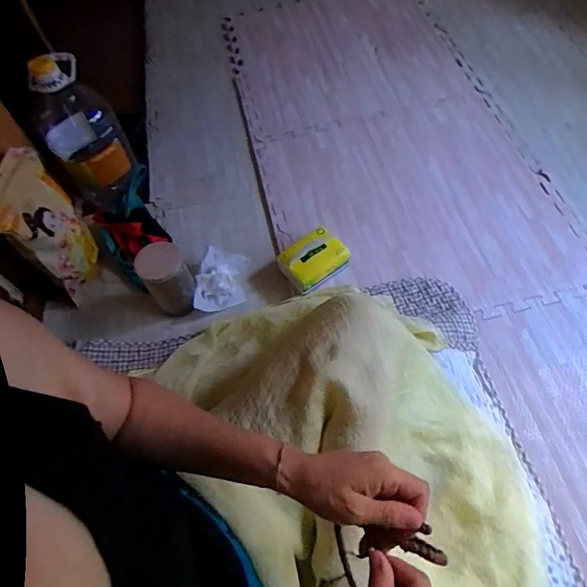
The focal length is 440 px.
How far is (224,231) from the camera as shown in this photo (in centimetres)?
99.5

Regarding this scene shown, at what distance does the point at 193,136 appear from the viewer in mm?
1233

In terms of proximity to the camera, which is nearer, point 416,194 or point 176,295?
point 176,295

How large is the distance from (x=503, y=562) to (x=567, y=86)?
1133 mm

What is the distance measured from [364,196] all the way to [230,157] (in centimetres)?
37.7

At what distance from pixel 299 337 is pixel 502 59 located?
1.107 m

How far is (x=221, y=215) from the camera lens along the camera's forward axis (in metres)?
1.019

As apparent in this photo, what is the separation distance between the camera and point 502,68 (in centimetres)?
120.9

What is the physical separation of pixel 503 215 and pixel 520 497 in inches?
22.26

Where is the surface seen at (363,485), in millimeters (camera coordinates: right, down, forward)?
(56, 152, 351)

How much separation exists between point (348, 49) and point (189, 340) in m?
0.925

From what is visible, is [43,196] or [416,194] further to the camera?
[416,194]

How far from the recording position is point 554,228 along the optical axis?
918mm

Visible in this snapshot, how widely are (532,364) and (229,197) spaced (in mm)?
716

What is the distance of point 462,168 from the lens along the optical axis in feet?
3.309

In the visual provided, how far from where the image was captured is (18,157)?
30.13 inches

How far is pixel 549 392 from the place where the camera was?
2.469ft

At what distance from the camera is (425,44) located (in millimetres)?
1227

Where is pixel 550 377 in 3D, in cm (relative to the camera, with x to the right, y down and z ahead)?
(44.5, 14.6, 76.6)

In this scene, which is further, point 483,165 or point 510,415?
point 483,165

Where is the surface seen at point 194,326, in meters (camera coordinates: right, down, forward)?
(-0.196, 0.065, 0.872)

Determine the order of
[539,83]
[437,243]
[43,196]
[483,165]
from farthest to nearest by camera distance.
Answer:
[539,83] → [483,165] → [437,243] → [43,196]

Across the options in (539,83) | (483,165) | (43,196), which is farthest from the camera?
(539,83)
